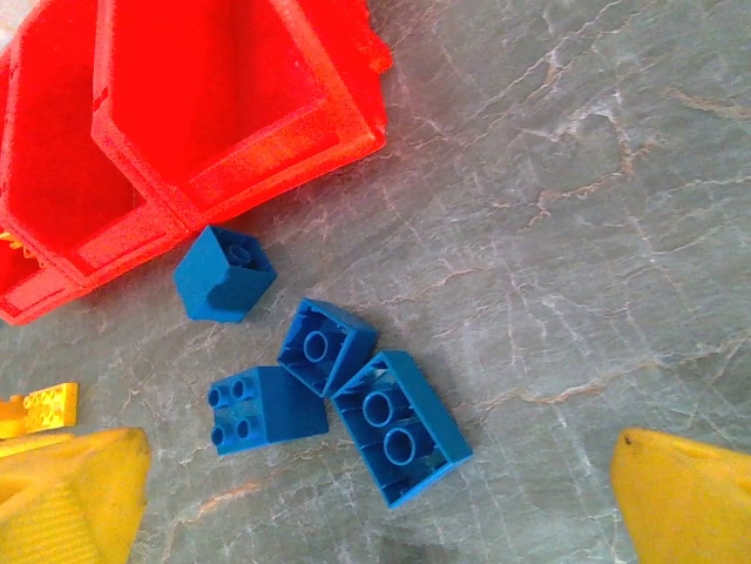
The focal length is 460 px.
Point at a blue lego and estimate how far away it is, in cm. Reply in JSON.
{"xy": [262, 405], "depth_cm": 18.6}
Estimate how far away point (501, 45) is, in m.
0.192
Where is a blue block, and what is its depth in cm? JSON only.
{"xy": [407, 437], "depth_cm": 17.3}
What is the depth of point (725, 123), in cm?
14.4
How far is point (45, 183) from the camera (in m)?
0.292
